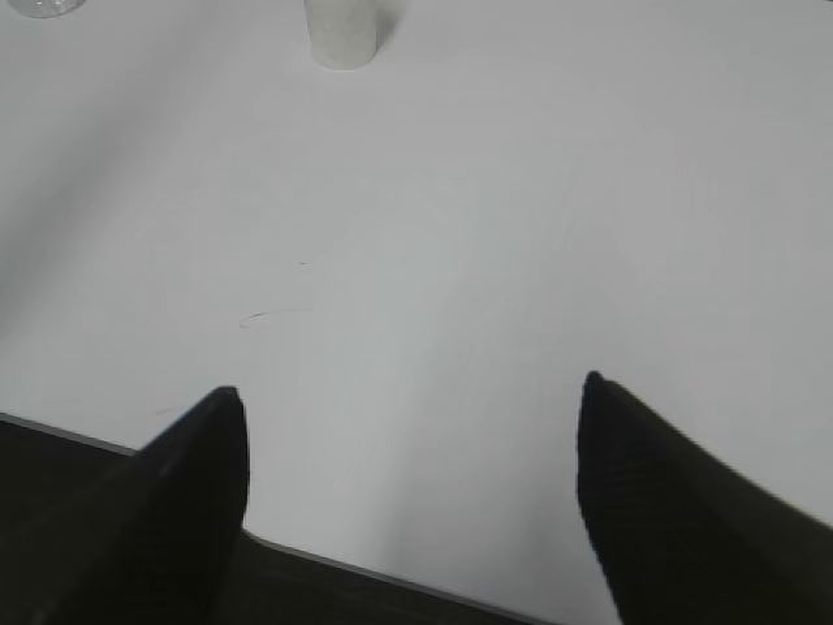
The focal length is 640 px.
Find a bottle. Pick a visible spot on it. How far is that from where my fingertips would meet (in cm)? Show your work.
Where the fingertips would meet: at (413, 422), depth: about 12.1 cm
Bottle: at (342, 25), depth: about 48.9 cm
Ahead = object depth - fingertip depth = 48.9 - 12.1 = 36.8 cm
Right of the fingertips: about -5.7 cm
Down from the fingertips: about -22.6 cm
Total distance = sqrt(ahead^2 + right^2 + down^2) = sqrt(36.8^2 + (-5.7)^2 + (-22.6)^2) = 43.6 cm
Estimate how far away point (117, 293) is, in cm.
39.2
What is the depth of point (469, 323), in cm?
39.1
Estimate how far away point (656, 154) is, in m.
0.483
